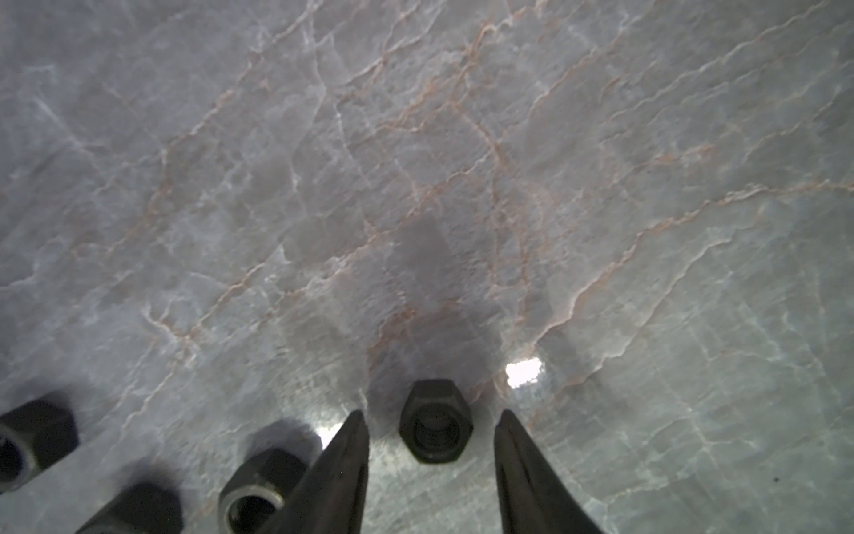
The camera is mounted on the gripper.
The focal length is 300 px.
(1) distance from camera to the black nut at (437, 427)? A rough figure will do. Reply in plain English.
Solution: The distance from the camera to the black nut at (437, 427) is 4 in.
